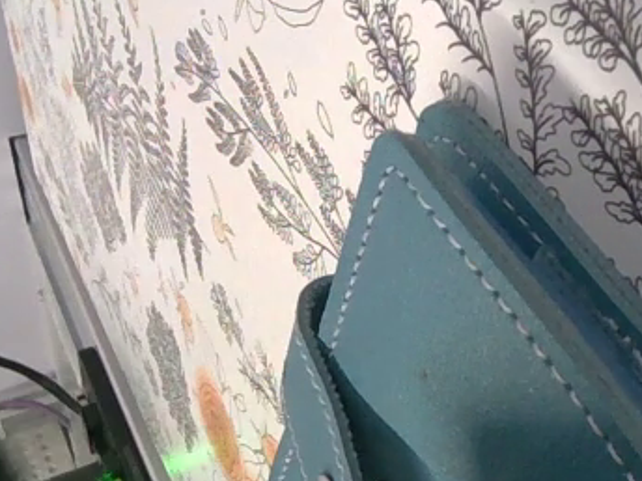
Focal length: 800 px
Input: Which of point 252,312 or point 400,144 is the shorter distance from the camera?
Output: point 400,144
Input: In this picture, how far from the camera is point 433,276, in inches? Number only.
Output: 3.5
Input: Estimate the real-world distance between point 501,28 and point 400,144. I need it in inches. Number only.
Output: 0.7
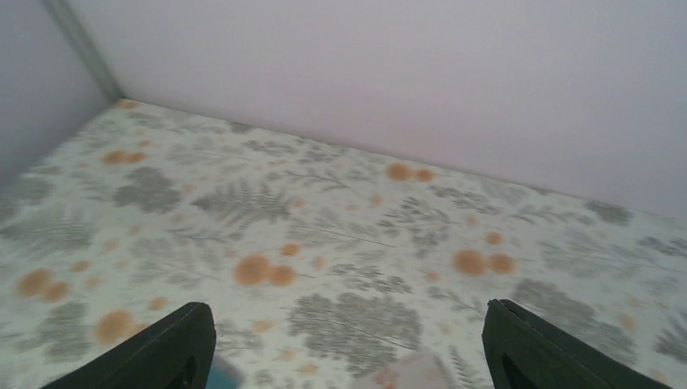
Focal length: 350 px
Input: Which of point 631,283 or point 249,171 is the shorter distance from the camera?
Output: point 631,283
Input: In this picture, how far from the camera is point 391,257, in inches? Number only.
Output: 18.0
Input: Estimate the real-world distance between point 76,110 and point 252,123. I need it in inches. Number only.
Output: 14.4
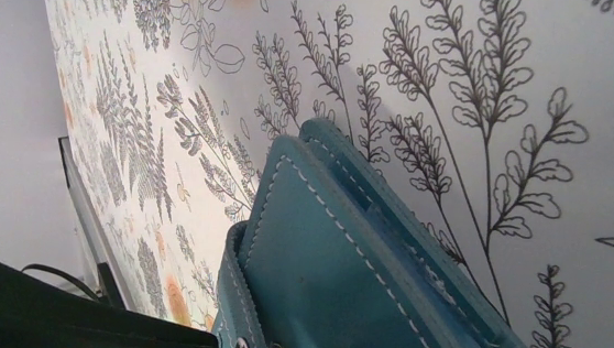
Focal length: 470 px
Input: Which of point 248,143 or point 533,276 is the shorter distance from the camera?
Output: point 533,276
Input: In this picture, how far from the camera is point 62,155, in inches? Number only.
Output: 24.4
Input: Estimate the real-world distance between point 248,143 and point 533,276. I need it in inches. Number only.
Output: 3.6
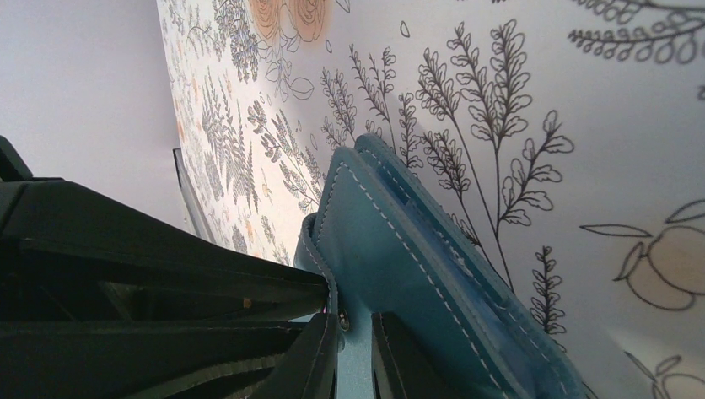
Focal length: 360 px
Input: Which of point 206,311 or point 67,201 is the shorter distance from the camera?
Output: point 67,201
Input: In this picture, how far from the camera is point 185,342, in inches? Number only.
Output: 3.1
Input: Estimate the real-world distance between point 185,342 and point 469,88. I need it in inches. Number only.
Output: 3.2
